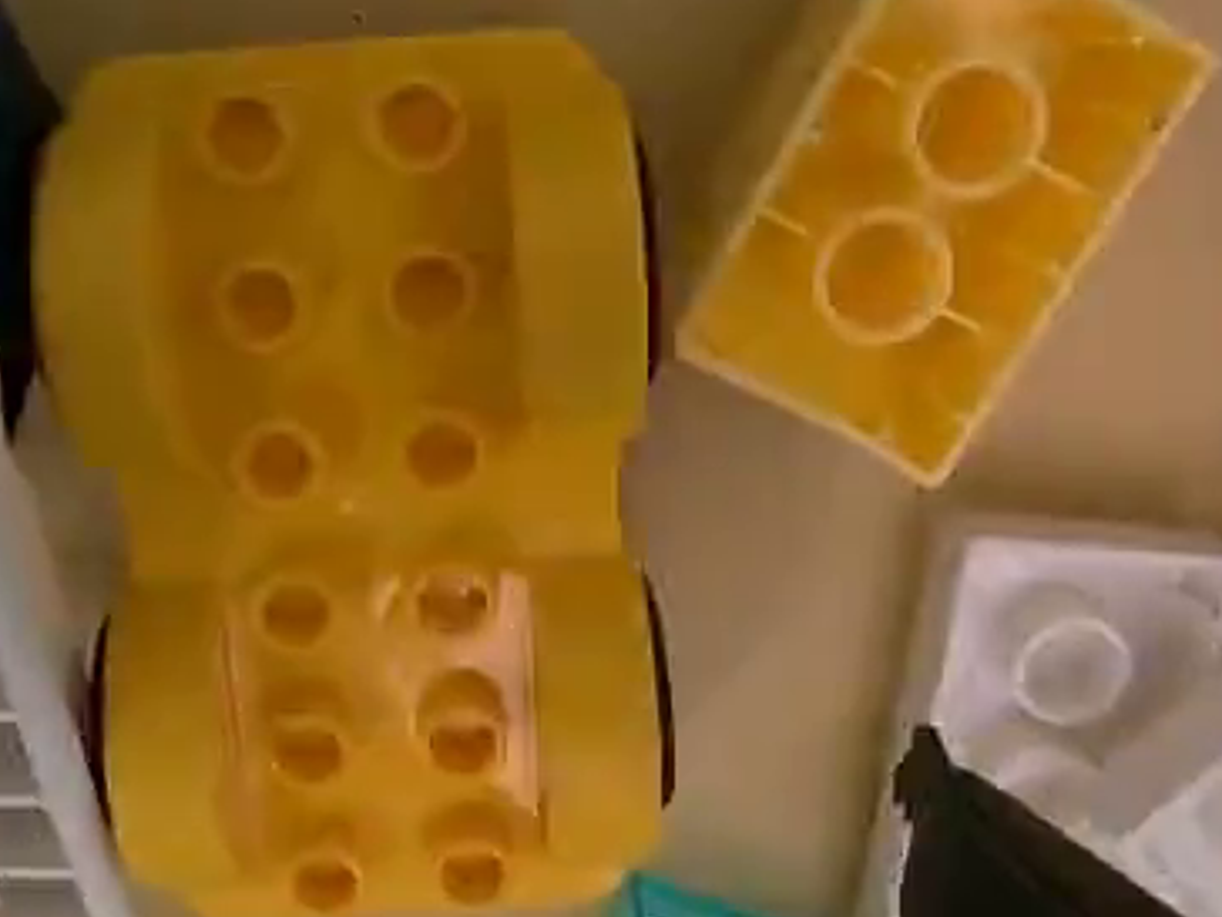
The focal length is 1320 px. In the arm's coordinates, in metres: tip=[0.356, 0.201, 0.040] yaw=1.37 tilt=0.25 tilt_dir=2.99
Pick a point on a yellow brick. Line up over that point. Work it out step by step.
Yellow brick: at (945, 189)
Spot straight below the gripper: (446, 625)
Offset right in the image ≈ 0.048 m
Offset up in the image ≈ 0.044 m
Image right, in the arm's axes = (cos(yaw), sin(yaw)) = (cos(1.37), sin(1.37)) = (0.199, 0.980)
Image up, in the arm's axes = (-sin(yaw), cos(yaw)) = (-0.980, 0.199)
Move = offset right * image right + offset up * image up = 0.048 * (0.199, 0.980) + 0.044 * (-0.980, 0.199) = (-0.034, 0.056) m
Goal = tip + move = (0.356, 0.201) + (-0.034, 0.056) = (0.322, 0.257) m
Length of the move = sqrt((-0.034)^2 + 0.056^2) = 0.066 m
Lined up before the move (within 0.02 m)? 0.066 >= 0.02, so no
